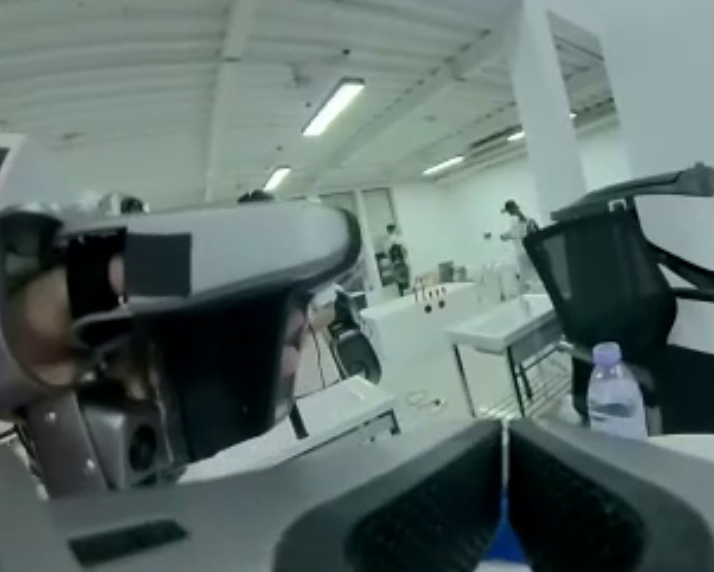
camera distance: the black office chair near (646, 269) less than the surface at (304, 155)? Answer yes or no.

Yes.

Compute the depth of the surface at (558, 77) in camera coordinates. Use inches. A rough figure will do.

65 in from the camera.

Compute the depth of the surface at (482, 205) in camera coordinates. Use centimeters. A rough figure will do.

It's 520 cm away.

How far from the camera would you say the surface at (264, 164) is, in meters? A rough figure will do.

I'd estimate 5.08 m.

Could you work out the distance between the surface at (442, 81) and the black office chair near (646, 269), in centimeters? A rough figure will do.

Somewhere around 279 cm.

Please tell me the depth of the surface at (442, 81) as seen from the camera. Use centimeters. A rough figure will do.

297 cm from the camera.

